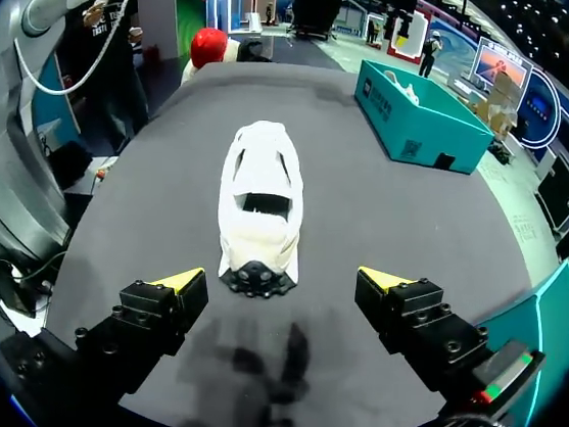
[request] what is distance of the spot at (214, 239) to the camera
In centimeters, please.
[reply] 28.1 cm
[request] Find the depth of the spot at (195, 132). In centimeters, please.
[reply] 42.9 cm
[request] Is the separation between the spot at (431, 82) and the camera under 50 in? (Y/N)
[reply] Y
